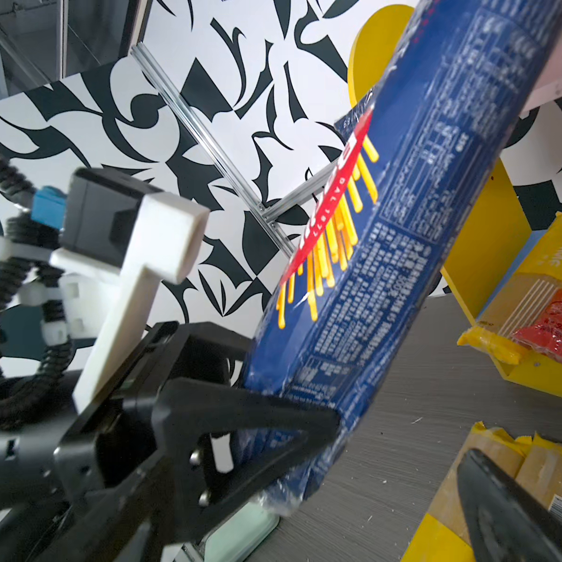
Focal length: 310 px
the Barilla spaghetti box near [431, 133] fingertip range (millimeters):
106
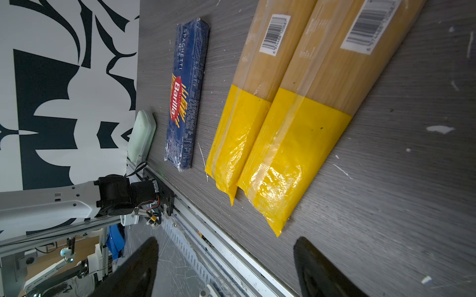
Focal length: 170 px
the narrow blue spaghetti box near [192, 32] fingertip range (millimeters):
334
